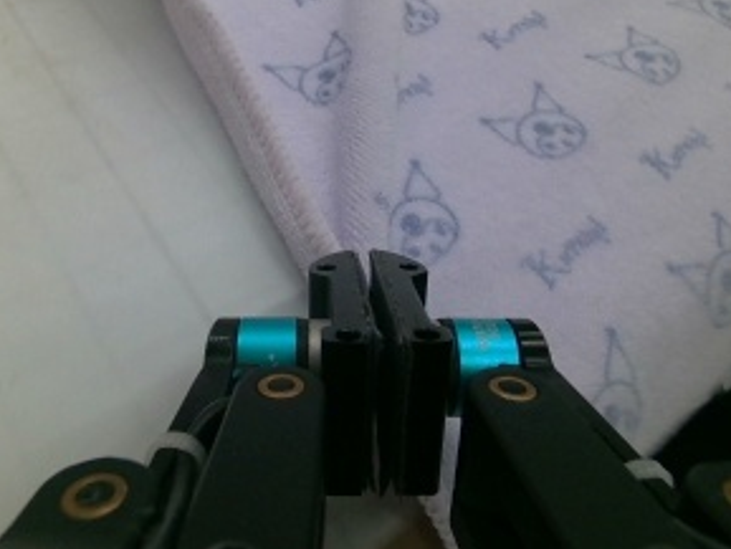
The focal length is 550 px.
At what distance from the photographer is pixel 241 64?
12.9cm

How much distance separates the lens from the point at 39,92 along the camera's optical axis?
0.440 feet

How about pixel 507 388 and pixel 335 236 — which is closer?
pixel 507 388

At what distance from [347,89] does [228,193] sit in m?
0.045

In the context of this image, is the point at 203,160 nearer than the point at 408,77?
Yes

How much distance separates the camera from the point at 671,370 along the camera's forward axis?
12.1 centimetres

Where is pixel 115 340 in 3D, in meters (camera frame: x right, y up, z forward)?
(-0.050, -0.013, 0.105)

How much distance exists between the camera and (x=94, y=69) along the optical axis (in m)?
0.143

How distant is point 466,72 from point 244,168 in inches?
3.22

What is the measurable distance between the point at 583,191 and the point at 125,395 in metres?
0.123

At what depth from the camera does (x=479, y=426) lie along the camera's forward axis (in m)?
0.069

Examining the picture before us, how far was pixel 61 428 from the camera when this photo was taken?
0.094 m

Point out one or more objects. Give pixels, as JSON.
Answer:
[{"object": "cloth", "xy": [593, 122]}]

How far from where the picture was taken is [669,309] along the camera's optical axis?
130mm

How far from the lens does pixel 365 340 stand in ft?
0.250

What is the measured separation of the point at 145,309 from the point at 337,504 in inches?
2.12

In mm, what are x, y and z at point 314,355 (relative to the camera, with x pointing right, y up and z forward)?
(-7, -12, 79)
